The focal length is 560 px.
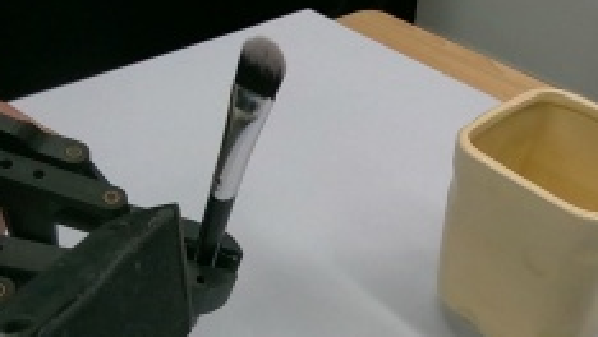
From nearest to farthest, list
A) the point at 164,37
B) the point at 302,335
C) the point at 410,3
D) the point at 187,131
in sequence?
the point at 302,335 → the point at 187,131 → the point at 164,37 → the point at 410,3

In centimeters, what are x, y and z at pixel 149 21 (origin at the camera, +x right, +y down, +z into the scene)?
(-30.8, -30.9, 124.6)

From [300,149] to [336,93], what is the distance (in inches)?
3.47

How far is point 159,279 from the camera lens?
0.08 metres

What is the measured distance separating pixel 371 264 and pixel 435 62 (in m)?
0.31

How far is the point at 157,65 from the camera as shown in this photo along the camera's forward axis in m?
0.54

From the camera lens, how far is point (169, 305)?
0.283ft

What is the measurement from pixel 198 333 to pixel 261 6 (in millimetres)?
1211

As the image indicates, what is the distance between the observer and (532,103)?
0.26m

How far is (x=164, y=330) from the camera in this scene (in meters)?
0.09

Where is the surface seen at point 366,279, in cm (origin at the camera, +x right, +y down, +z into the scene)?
(4.0, 6.4, 31.8)

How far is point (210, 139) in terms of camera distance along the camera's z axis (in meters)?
0.44

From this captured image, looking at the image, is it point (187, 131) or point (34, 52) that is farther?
point (34, 52)

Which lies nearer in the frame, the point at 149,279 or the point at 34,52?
the point at 149,279

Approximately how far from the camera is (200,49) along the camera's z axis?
567 millimetres

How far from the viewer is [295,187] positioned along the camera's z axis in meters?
0.39

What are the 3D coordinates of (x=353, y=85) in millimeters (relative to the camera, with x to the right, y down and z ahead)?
(50, -74, 500)

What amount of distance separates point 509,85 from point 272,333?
365mm

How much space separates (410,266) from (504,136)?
99 millimetres

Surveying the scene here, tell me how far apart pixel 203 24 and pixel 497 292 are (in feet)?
3.92

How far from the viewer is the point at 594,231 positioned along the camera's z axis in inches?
7.64

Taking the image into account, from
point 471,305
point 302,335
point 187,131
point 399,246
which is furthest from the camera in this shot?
point 187,131
